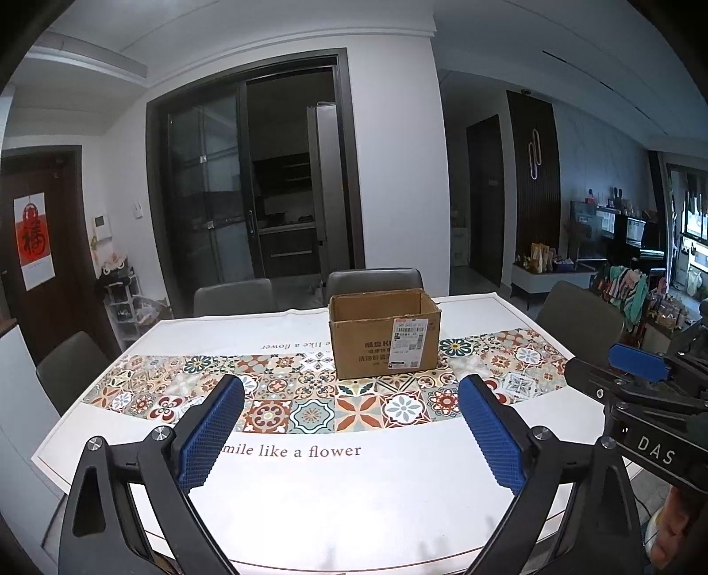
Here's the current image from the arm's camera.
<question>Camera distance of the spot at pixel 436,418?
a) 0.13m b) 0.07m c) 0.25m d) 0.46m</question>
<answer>d) 0.46m</answer>
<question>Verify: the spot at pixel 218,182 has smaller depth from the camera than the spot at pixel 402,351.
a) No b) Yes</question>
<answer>a) No</answer>
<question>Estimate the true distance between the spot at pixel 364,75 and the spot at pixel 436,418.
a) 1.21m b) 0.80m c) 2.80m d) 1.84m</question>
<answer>d) 1.84m</answer>
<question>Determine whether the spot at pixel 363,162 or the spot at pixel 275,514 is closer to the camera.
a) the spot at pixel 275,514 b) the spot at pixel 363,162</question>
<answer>a) the spot at pixel 275,514</answer>
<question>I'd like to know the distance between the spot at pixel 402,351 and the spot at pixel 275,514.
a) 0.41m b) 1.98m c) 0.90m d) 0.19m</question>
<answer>a) 0.41m</answer>
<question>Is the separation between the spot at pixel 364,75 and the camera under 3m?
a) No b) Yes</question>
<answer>b) Yes</answer>
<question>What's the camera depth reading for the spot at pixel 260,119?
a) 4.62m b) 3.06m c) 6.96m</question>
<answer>b) 3.06m</answer>
